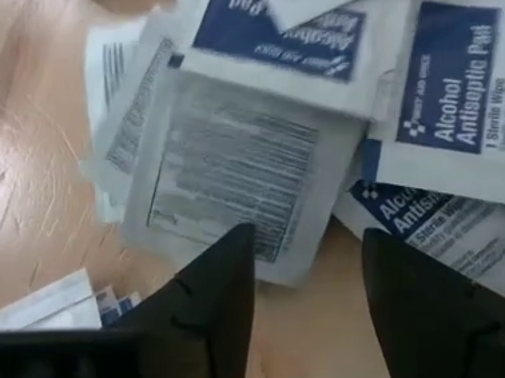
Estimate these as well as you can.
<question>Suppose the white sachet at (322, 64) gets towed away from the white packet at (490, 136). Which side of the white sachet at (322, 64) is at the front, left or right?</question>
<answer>left</answer>
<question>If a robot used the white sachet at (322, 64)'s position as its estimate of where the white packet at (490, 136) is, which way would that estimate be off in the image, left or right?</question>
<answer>left</answer>
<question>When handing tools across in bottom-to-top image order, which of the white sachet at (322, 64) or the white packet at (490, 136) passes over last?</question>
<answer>the white sachet</answer>
